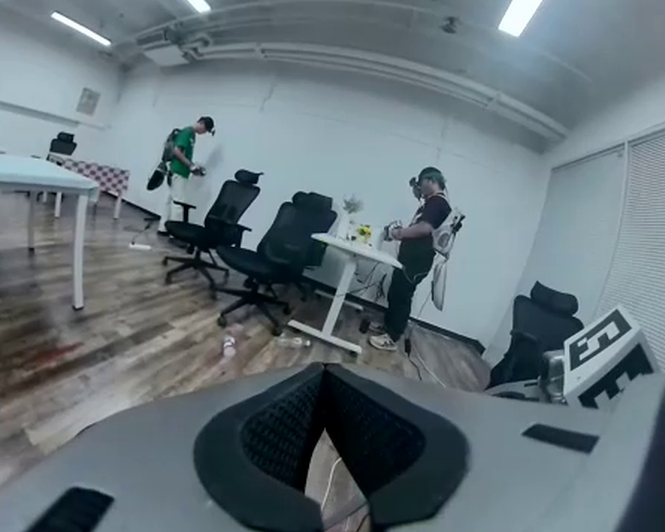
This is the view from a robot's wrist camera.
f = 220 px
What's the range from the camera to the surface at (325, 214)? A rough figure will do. 223 centimeters.
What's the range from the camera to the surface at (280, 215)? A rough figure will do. 197 centimeters.
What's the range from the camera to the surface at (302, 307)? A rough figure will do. 217 centimeters.
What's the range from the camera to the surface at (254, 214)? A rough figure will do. 285 centimeters.
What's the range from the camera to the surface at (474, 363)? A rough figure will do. 214 centimeters.
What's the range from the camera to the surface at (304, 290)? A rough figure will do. 244 centimeters.
